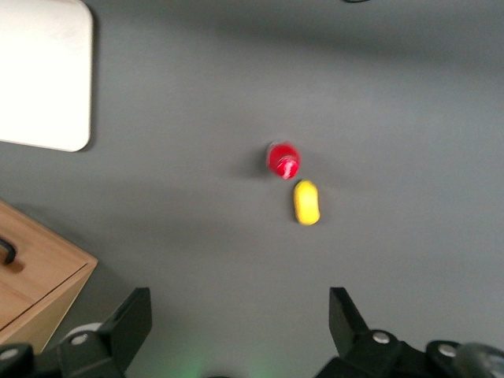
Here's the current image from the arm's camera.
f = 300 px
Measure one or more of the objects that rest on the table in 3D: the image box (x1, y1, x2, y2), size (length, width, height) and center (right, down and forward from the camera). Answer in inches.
- red bottle: [266, 142, 301, 180], [1.9, 1.6, 6.8], [1.8, -2.1, 19.4] in
- yellow block: [294, 180, 321, 225], [3.2, 1.8, 1.8], [4.0, 0.9, 22.7] in

